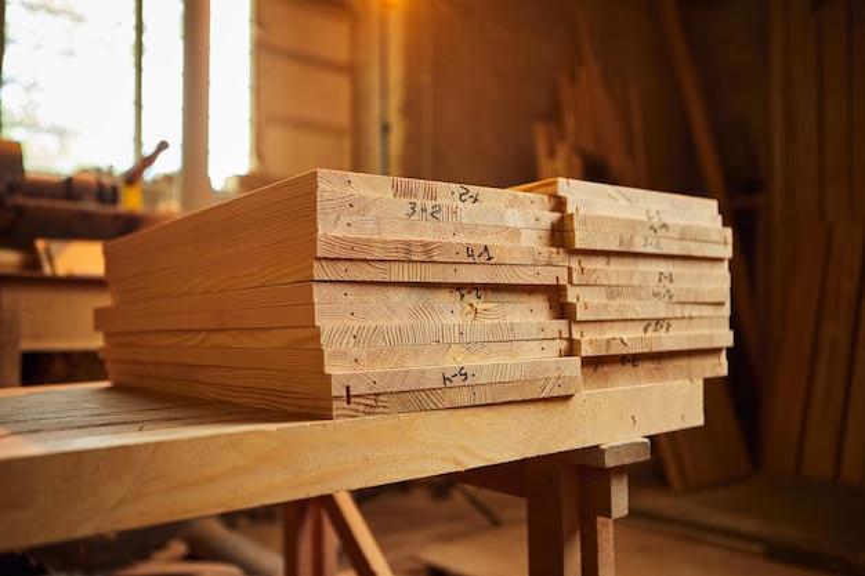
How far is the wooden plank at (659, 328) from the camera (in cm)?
179.3
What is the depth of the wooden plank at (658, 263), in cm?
180.4
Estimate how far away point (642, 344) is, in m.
1.772
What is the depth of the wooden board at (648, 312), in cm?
175.3
